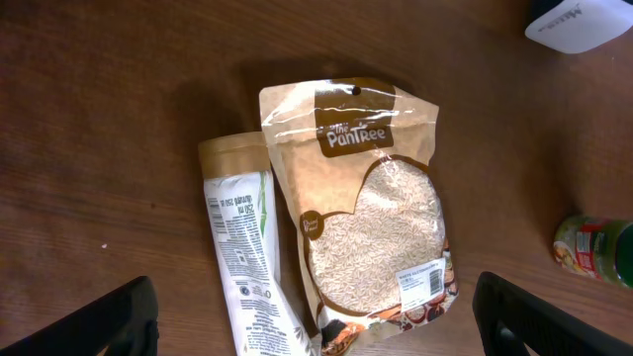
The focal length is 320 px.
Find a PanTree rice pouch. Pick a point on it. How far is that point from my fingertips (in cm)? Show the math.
Where the fingertips would meet: at (314, 292), depth ≈ 9.5 cm
PanTree rice pouch: at (348, 128), depth ≈ 27.3 cm
Ahead = object depth - fingertip depth = 27.3 - 9.5 = 17.8 cm
Right of the fingertips ≈ 2.8 cm
Down from the fingertips ≈ -7.7 cm
Total distance = sqrt(ahead^2 + right^2 + down^2) = sqrt(17.8^2 + 2.8^2 + (-7.7)^2) = 19.6 cm
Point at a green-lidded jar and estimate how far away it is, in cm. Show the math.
Position in the image: (591, 240)
Opposite edges: (592, 276), (598, 219)
Apparent size = sqrt((598 - 592)^2 + (276 - 219)^2) = 57 px
Actual size ≈ 5.9 cm
Depth = focal length * actual size / apparent size = 320 * 5.9 / 57 = 33.1 cm
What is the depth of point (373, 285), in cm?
27.0
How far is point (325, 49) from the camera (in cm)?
28.2
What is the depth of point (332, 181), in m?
0.266
